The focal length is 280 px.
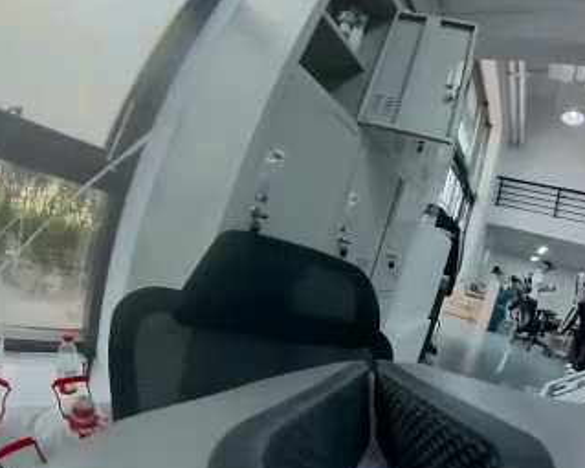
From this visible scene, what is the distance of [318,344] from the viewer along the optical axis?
1.732 ft

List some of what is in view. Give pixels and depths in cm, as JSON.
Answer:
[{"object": "chair", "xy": [253, 312], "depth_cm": 48.1}]

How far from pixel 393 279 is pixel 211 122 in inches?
35.46

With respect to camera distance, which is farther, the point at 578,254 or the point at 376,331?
the point at 578,254

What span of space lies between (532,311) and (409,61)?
447.6cm

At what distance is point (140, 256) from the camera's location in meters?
0.779

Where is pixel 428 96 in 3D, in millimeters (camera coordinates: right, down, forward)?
(352, -383, 645)

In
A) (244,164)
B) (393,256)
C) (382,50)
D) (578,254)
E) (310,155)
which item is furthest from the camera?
(578,254)

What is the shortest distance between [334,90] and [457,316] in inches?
197.70

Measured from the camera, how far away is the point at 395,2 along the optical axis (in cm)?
67.5

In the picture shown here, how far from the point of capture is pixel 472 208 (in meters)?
4.794

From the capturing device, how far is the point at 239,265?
1.544 ft

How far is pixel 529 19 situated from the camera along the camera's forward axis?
1.129 metres

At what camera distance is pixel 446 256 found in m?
1.492

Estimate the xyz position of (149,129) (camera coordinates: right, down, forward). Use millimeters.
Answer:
(-542, -374, 999)

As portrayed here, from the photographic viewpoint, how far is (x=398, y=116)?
66.8 centimetres

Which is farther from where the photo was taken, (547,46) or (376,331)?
(547,46)

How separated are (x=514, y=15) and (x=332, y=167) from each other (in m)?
2.003
